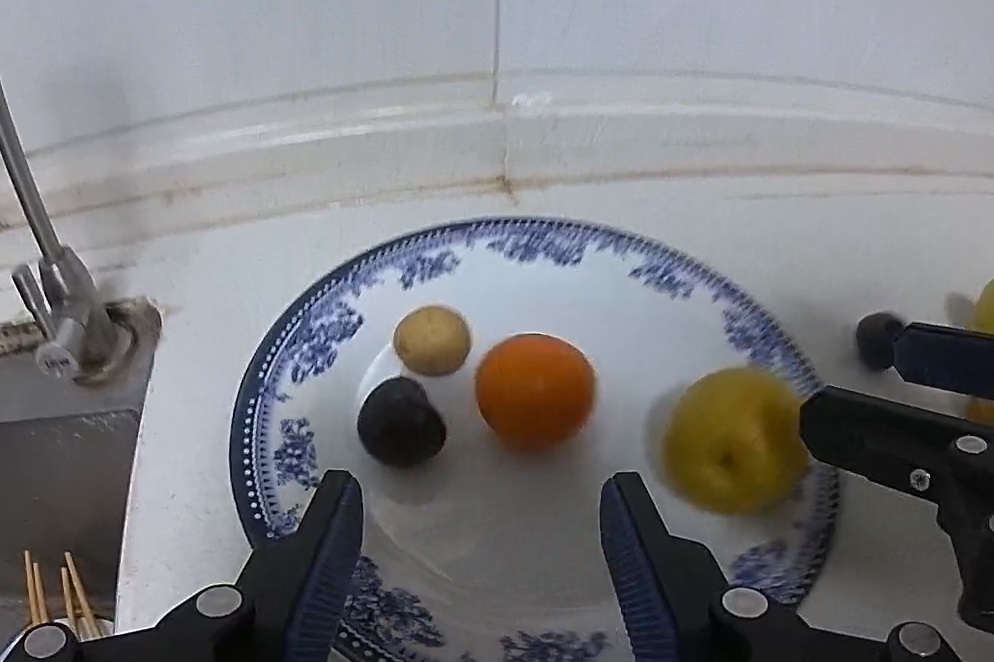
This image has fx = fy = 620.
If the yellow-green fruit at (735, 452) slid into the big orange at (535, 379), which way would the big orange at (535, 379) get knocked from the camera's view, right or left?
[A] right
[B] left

B

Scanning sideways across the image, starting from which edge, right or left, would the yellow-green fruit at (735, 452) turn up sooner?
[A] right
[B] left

A

